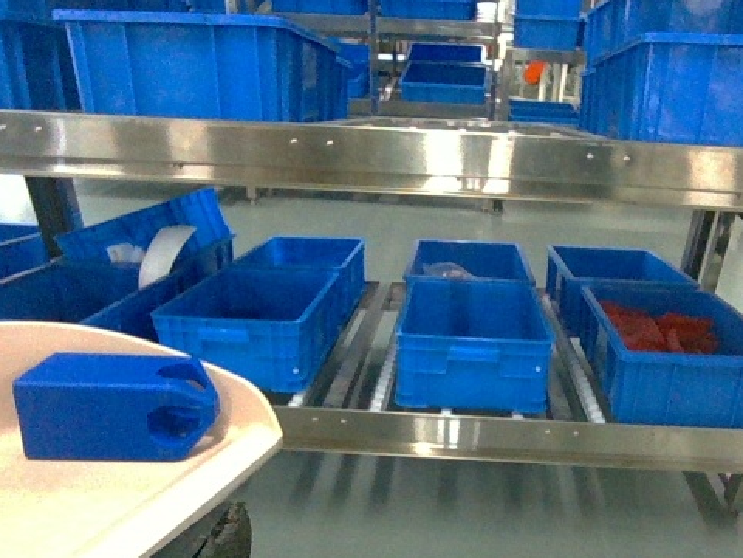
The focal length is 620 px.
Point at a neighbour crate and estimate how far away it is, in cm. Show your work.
Pixel: (141, 64)
Opposite edges: (199, 116), (203, 14)
Apparent span = sqrt((203 - 199)^2 + (116 - 14)^2) = 102 px
True span ≈ 15.3 cm
Depth = focal length * true span / apparent span = 620 * 15.3 / 102 = 93.0 cm
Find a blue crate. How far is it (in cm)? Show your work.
Pixel: (488, 361)
Opposite edges: (398, 341), (551, 349)
Apparent span = sqrt((551 - 398)^2 + (349 - 341)^2) = 153 px
True span ≈ 30.9 cm
Depth = focal length * true span / apparent span = 620 * 30.9 / 153 = 125.2 cm
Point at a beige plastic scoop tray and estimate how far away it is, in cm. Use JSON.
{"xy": [37, 537], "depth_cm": 28.5}
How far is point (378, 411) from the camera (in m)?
1.272
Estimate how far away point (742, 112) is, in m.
1.023
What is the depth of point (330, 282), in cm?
157.1
